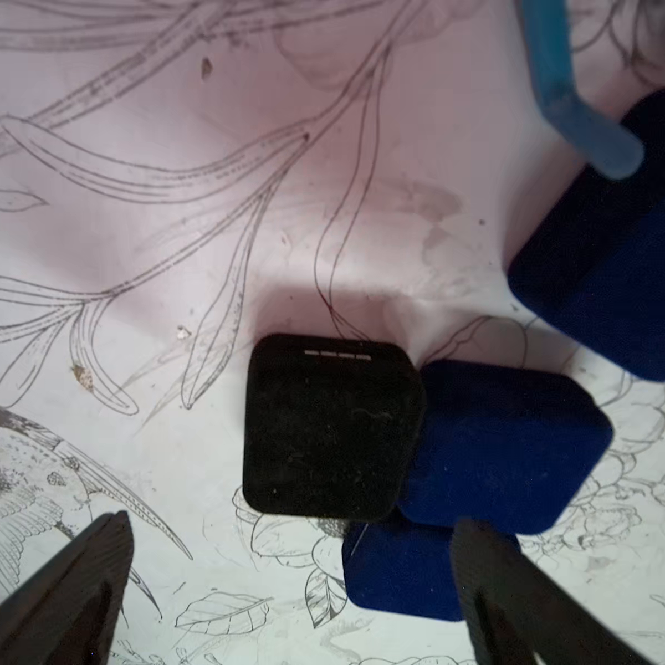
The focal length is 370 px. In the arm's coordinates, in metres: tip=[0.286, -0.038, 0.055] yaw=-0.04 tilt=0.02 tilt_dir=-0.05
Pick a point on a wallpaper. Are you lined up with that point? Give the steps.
Wallpaper: at (84, 190)
Where the gripper would land: (293, 455)
Error right in the picture ~ -0.059 m
Error up in the picture ~ 0.072 m
Picture right, in the arm's axes = (cos(yaw), sin(yaw)) = (cos(-0.04), sin(-0.04)) = (0.999, -0.040)
Picture up, in the arm's axes = (-sin(yaw), cos(yaw)) = (0.040, 0.999)
Move = error right * picture right + error up * picture up = -0.059 * (0.999, -0.040) + 0.072 * (0.040, 0.999) = (-0.056, 0.074) m
New position = tip + move = (0.286, -0.038) + (-0.056, 0.074) = (0.230, 0.036) m
Distance to move = sqrt((-0.056)**2 + 0.074**2) = 0.093 m
Lined up (within 0.02 m)? 0.093 >= 0.02, so no
